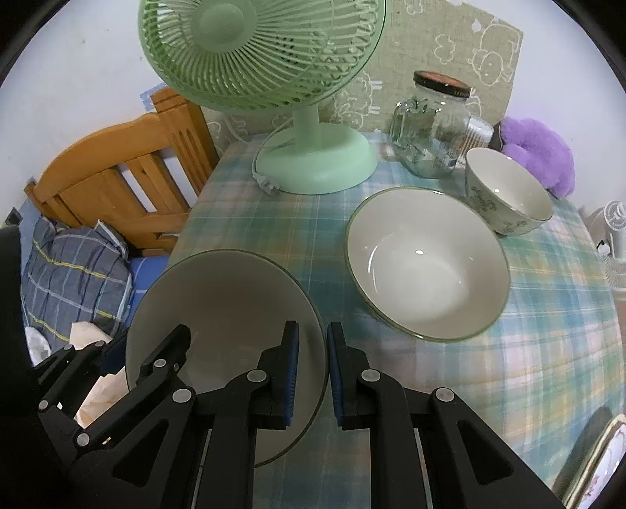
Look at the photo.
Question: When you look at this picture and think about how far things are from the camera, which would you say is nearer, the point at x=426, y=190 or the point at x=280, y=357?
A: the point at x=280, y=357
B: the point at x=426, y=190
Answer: A

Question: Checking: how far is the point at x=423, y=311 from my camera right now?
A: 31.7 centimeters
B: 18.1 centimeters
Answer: B

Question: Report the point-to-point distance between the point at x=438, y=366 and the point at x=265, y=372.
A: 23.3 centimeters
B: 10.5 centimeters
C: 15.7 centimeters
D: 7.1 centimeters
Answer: C

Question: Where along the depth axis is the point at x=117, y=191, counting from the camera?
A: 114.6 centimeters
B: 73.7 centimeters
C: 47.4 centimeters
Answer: C

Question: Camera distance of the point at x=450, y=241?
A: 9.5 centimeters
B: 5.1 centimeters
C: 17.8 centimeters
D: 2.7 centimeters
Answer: C

